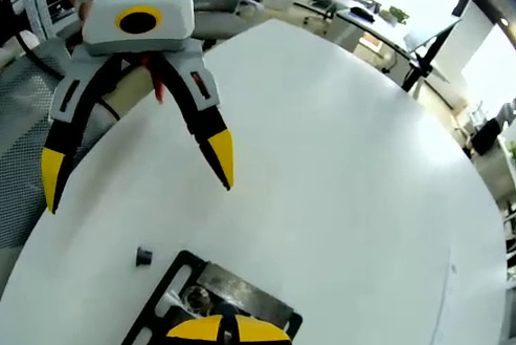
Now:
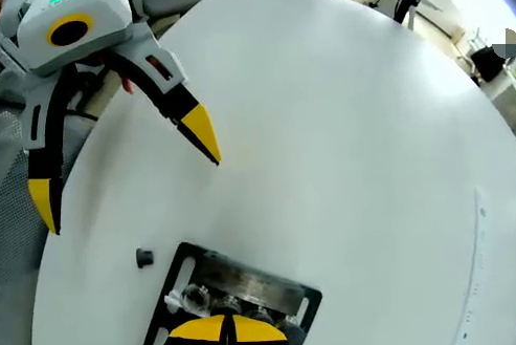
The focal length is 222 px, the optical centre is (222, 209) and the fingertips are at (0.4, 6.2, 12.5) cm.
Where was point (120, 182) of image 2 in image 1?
[127, 183]
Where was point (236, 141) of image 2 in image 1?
[246, 169]
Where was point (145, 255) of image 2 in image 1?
[145, 254]
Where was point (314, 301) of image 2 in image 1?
[295, 324]
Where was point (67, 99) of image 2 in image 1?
[107, 86]
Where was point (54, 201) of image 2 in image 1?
[61, 179]
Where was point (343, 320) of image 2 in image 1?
[319, 344]
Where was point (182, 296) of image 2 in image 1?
[179, 296]
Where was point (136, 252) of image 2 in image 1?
[137, 249]
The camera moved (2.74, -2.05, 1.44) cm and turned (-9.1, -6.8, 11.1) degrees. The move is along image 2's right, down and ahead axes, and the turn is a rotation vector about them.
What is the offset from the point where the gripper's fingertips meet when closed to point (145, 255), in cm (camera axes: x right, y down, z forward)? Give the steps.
In image 1: (145, 254)
Lens distortion: small
Without the rotation = (145, 254) rotated by (9.1, 6.8, -11.1) degrees = (181, 228)
Parallax in x = 181 - 145 = 36 px
Pixels from centre = 181 - 222 = -41 px
Depth = (focal length × move right - pixels from centre × move ahead) / parallax = (222 × 2.74 - (-41) × 1.44) / 36 = (608.28 - (-59.04)) / 36 = 667.32 / 36 = 18.5 cm
Right of the camera ≈ -6.8 cm
Down from the camera ≈ 4.0 cm
Offset = (right, down, depth) - fingertips = (-6.8, 4.0, 18.5) - (0.4, 6.2, 12.5) = (-7.2, -2.2, 6.0) cm
Between the fingers? no
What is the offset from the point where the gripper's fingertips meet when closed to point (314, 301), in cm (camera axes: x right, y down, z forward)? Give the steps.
In image 1: (295, 324)
Lens distortion: noticeable, but triangulation still works here
Without the rotation = (295, 324) rotated by (9.1, 6.8, -11.1) degrees = (337, 269)
Parallax in y = 269 - 301 = -32 px
Pixels from centre = 269 - 209 = 60 px
Depth = (focal length × move down - pixels from centre × move ahead) / parallax = (222 × (-2.05) - 60 × 1.44) / (-32) = (-455.1 - 86.4) / (-32) = -541.5 / (-32) = 16.9 cm
Right of the camera ≈ 7.9 cm
Down from the camera ≈ 8.0 cm
Offset = (right, down, depth) - fingertips = (7.9, 8.0, 16.9) - (0.4, 6.2, 12.5) = (7.5, 1.8, 4.4) cm
Between the fingers? no
